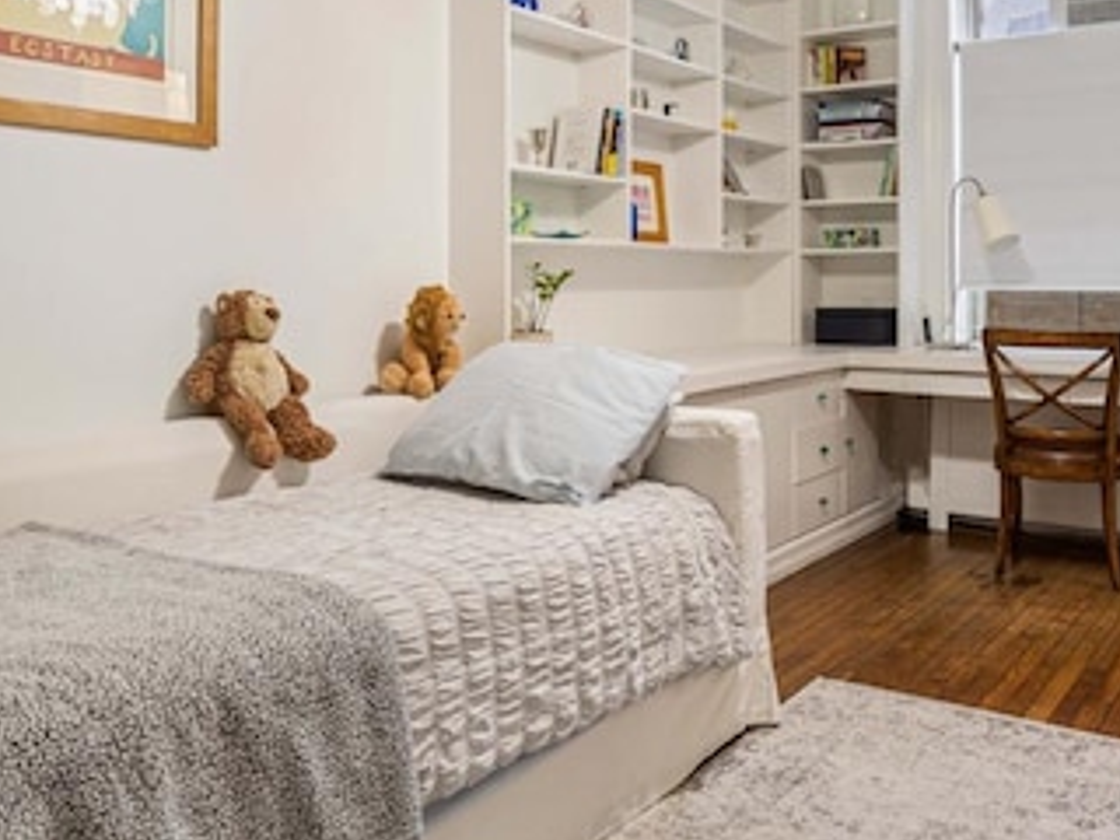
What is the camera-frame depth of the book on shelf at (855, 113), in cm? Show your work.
Edge pixels: (815, 112), (896, 111)
Real size parallel to the image plane ≈ 33.2 cm
Size in the image = √((896 - 815)² + (112 - 111)²) = 81 px
Focal length ≈ 1150 px
Depth = focal length · real size / size in the image = 1150 · 33.2 / 81 = 471.4 cm
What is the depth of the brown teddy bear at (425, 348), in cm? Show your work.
Edge pixels: (446, 284), (397, 395)
Real size parallel to the image plane ≈ 31.5 cm
Size in the image = √((446 - 397)² + (395 - 284)²) = 121 px
Depth = focal length · real size / size in the image = 1150 · 31.5 / 121 = 299.4 cm
